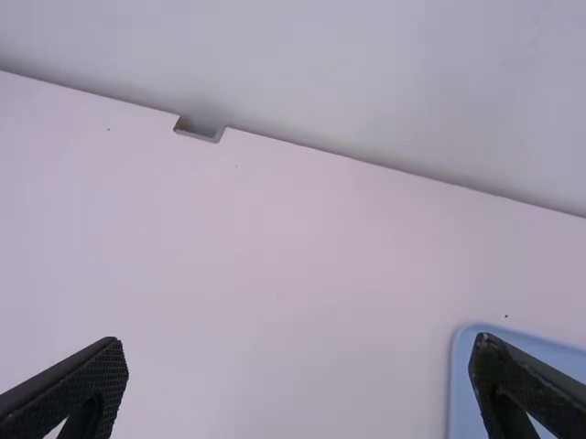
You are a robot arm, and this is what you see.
1. What distance separates the surface at column 273, row 76 from the camera in millimeters?
~429 mm.
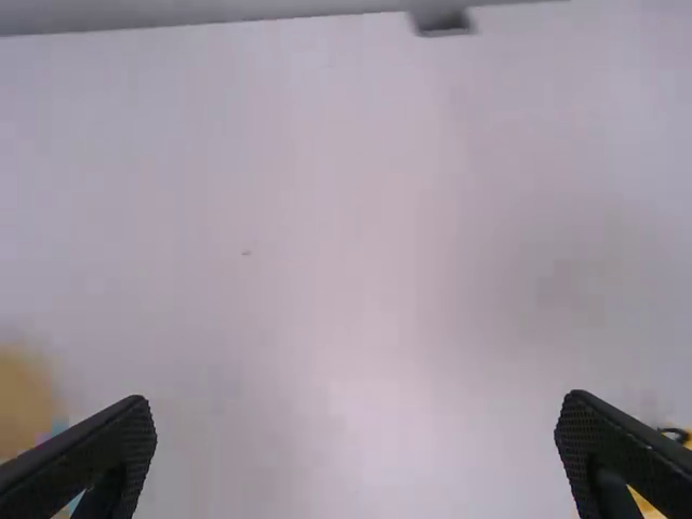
2. What distance separates the surface at column 207, row 238 from the camera in millimeters?
~264 mm.
